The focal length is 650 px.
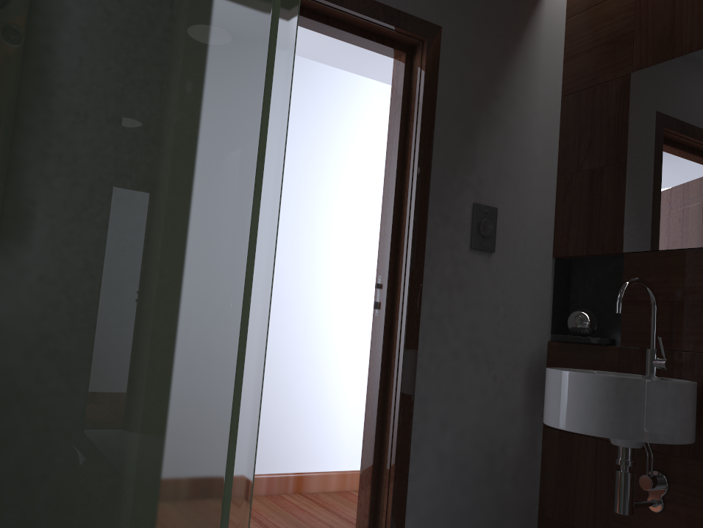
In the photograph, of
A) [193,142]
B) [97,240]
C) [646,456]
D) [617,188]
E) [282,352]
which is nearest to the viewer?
[97,240]

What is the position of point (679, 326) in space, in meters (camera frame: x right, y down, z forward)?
(1.02, 0.19, 2.03)

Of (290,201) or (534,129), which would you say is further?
(290,201)

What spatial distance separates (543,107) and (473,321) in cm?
89

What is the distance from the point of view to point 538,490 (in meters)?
2.41

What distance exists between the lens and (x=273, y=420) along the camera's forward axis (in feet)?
11.8

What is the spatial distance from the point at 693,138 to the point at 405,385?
1199mm

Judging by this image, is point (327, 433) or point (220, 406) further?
point (327, 433)

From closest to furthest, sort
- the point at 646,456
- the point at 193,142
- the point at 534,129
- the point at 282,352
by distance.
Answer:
1. the point at 193,142
2. the point at 646,456
3. the point at 534,129
4. the point at 282,352

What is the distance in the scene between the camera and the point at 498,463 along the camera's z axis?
7.61 feet

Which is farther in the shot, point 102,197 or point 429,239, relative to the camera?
point 429,239

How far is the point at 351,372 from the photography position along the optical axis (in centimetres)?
386

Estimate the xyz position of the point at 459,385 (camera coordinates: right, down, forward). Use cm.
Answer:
(37, 42, 224)

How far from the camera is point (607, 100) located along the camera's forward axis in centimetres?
238

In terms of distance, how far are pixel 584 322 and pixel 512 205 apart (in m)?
0.49

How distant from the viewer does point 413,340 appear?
84.6 inches

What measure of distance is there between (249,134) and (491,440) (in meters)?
1.63

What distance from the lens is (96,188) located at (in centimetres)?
95

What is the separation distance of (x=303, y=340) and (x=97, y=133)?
2.82m

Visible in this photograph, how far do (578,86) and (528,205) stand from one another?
19.7 inches

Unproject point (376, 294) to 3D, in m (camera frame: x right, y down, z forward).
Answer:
(0.09, 0.11, 2.27)

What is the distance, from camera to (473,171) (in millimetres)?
2318

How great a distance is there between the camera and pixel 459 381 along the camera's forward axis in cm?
224
